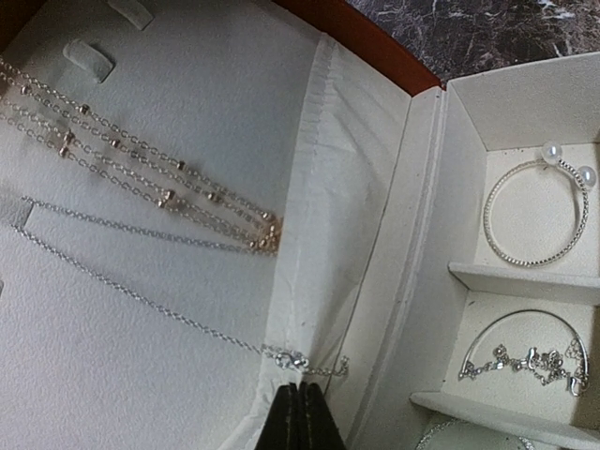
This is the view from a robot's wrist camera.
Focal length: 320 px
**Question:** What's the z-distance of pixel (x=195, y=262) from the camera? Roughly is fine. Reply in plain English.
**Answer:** Looks like 10 cm.

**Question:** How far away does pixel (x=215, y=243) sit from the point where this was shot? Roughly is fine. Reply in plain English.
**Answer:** Somewhere near 10 cm.

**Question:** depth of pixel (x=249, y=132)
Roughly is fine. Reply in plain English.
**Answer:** Around 11 cm.

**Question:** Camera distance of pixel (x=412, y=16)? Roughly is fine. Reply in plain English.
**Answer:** Roughly 28 cm from the viewpoint.

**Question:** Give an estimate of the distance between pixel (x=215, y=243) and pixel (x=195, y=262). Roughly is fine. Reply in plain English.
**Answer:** I'd say 1 cm.

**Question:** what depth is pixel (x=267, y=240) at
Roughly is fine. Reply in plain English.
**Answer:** I'd say 11 cm.

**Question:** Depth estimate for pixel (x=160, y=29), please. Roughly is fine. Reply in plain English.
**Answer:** Looks like 9 cm.

